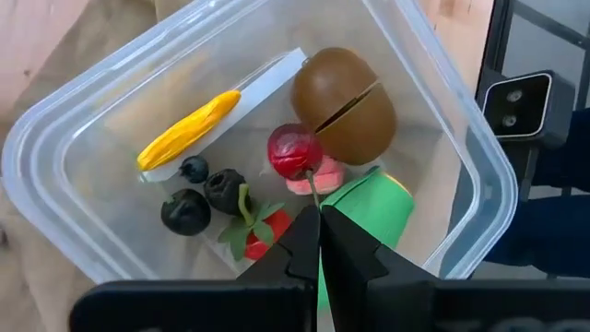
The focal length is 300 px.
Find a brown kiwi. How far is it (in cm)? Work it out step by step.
Position in the image: (341, 101)
Edge pixels: (308, 60), (381, 152)
Apparent size = √((381 - 308)² + (152 - 60)²) = 117 px
True size ≈ 6.5 cm
Distance = focal length · true size / apparent size = 300 · 6.5 / 117 = 16.7 cm
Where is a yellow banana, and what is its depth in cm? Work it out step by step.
Position in the image: (182, 134)
Edge pixels: (139, 169), (237, 90)
Apparent size = √((237 - 139)² + (169 - 90)²) = 126 px
True size ≈ 6.7 cm
Distance = focal length · true size / apparent size = 300 · 6.7 / 126 = 16.0 cm
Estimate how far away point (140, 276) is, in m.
0.15
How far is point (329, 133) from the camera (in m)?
0.16
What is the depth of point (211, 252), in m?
0.18
